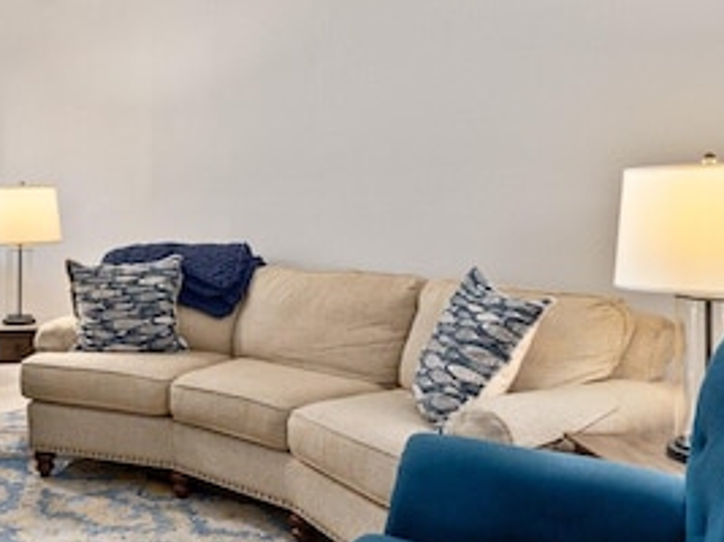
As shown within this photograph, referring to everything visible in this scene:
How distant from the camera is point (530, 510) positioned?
5.60 ft

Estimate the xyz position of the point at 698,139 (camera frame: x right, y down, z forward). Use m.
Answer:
(1.13, -0.48, 3.09)

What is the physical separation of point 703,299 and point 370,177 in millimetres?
1692

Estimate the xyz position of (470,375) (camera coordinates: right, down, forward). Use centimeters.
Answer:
(30, 31, 261)

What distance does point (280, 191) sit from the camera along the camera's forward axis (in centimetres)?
387

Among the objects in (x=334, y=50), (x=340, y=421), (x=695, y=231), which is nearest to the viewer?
(x=695, y=231)

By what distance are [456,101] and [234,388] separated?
5.02 ft

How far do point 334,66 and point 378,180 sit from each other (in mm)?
577

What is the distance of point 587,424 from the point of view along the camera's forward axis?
2.44 metres

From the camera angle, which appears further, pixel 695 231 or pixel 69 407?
pixel 69 407

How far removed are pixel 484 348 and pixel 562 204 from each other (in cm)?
93

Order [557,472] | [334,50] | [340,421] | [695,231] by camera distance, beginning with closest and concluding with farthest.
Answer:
[557,472]
[695,231]
[340,421]
[334,50]

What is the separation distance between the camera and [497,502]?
67.6 inches

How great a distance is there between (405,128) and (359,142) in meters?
0.23

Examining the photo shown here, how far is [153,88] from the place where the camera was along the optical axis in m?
4.19

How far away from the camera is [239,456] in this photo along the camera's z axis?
2.87m

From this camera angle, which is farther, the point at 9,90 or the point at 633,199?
the point at 9,90

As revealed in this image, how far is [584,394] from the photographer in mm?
2622

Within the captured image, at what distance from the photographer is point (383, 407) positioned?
2.74m

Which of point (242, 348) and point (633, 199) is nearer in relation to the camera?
point (633, 199)

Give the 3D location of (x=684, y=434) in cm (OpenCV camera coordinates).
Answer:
(83, 43, 247)

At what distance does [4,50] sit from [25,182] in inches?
37.8

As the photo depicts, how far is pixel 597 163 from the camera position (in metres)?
3.24
